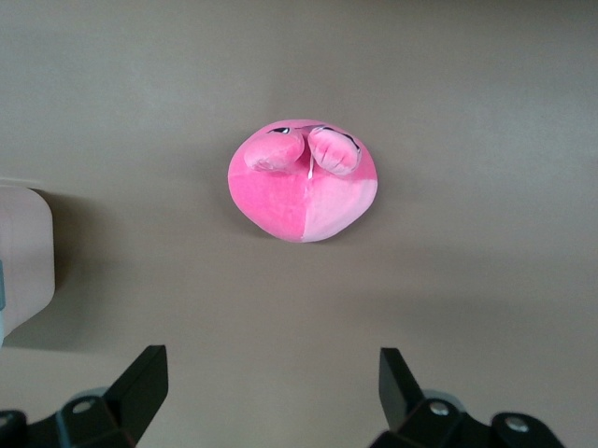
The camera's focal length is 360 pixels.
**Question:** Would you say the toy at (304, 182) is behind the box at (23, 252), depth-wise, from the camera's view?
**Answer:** No.

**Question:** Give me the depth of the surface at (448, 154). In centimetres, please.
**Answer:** About 51.9cm.

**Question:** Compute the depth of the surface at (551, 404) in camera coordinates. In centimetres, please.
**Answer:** About 58.4cm.

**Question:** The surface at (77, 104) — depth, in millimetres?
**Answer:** About 517mm.

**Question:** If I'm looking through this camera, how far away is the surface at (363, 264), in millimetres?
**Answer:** About 550mm.

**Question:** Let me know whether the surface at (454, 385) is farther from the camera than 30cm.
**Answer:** Yes.

